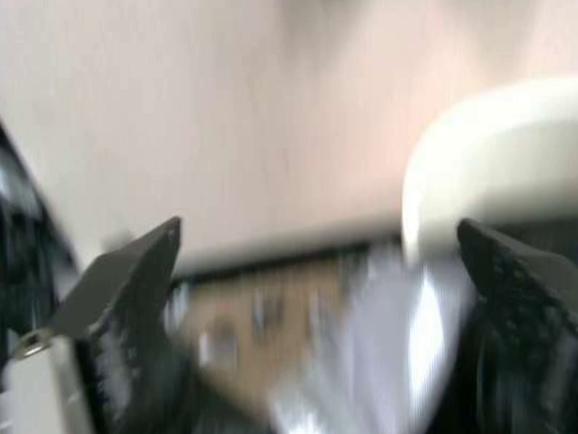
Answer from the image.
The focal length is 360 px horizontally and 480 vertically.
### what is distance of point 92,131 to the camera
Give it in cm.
47.3 cm.

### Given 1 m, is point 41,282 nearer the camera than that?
Yes.

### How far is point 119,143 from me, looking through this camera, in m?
0.481 m.

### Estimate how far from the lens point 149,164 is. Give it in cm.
49.6 cm.

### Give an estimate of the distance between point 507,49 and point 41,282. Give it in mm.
669 mm.

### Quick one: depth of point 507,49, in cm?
43.7 cm.

